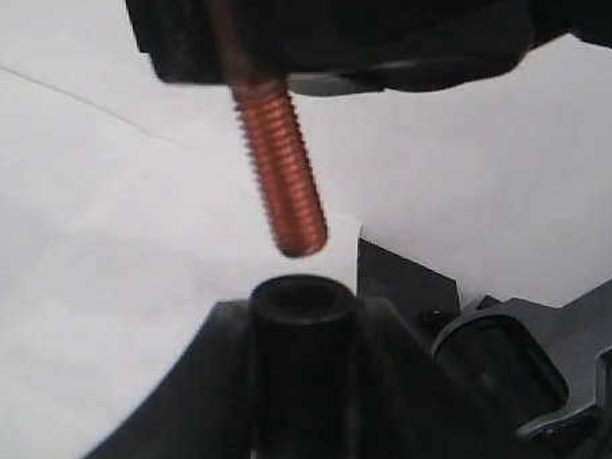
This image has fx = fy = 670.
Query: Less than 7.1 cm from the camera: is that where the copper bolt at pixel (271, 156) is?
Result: No
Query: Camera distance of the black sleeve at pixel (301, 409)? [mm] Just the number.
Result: 107
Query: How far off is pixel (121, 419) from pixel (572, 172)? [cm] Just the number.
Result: 48
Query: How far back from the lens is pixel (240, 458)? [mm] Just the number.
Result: 99
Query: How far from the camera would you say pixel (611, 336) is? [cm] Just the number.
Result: 39
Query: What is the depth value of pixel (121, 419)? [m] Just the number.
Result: 0.48
